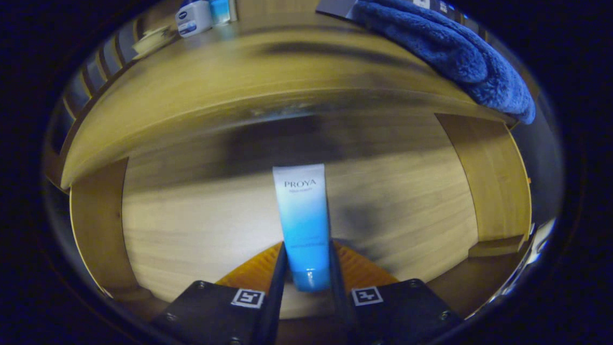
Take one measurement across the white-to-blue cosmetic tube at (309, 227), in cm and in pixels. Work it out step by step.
Actual size ≈ 3.5 cm
Edges: (281, 230), (329, 226)
Size in the image = sqrt((329 - 281)^2 + (230 - 226)^2) = 48 px
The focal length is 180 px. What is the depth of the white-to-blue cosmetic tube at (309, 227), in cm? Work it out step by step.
Distance from the camera = focal length * actual size / size in the image = 180 * 3.5 / 48 = 13.1 cm
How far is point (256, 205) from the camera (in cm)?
15.0
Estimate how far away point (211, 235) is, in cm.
13.8
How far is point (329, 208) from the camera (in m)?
0.151
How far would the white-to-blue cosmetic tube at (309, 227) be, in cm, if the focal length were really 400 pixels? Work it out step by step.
Distance from the camera = focal length * actual size / size in the image = 400 * 3.5 / 48 = 29.2 cm
